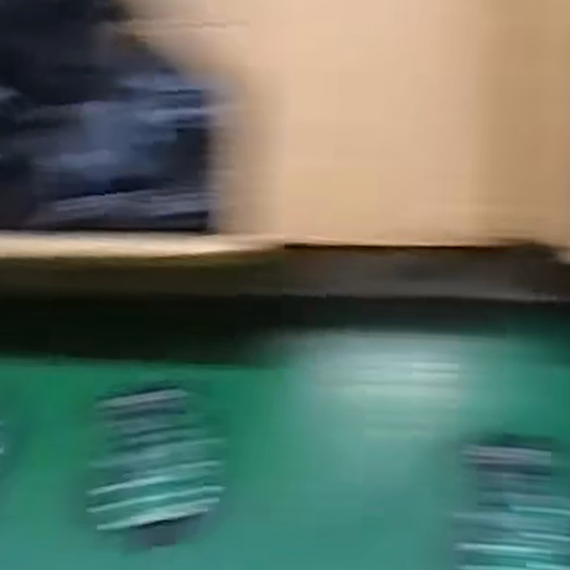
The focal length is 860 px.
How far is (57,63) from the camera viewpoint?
2.174 feet

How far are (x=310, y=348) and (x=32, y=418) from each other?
297 mm

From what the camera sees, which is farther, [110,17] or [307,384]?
[307,384]

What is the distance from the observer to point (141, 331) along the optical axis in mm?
762

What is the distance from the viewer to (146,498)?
0.540 meters

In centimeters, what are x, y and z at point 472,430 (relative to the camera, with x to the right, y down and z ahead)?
(17.1, 13.2, 77.1)

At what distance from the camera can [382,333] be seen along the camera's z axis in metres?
0.805

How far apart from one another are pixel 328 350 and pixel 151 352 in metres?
0.164

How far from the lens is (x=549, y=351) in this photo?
790mm

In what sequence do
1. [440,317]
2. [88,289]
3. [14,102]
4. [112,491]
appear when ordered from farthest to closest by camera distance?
[440,317], [88,289], [14,102], [112,491]

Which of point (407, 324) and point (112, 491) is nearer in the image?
point (112, 491)

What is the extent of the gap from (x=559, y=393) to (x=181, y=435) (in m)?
0.372

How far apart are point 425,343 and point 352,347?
0.225ft

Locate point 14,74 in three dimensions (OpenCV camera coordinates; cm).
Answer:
(-20.4, -15.8, 65.6)

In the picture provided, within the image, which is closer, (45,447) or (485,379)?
(45,447)

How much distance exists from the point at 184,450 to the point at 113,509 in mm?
60

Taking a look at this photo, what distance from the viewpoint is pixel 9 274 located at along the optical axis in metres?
0.704

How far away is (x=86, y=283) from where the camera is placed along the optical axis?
2.403 ft

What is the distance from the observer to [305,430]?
2.546 feet

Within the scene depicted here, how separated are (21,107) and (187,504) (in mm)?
329

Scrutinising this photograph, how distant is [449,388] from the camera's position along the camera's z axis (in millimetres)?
780

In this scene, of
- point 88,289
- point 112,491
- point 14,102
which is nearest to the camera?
point 112,491

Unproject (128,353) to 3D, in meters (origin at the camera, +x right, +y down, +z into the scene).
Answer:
(-0.139, 0.061, 0.762)
